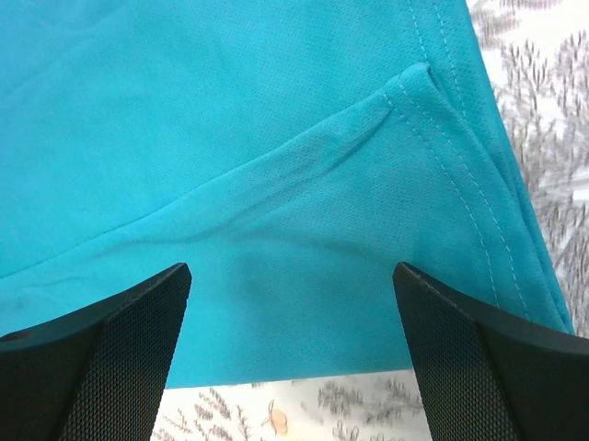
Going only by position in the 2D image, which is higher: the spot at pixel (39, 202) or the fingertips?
In the 2D image, the spot at pixel (39, 202) appears higher than the fingertips.

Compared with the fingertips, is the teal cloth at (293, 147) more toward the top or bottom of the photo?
The teal cloth at (293, 147) is nearer the top of the photo than the fingertips.

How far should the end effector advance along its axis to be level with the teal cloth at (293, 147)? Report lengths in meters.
About 0.048 m along the axis.

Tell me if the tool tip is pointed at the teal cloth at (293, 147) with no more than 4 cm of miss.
Yep.

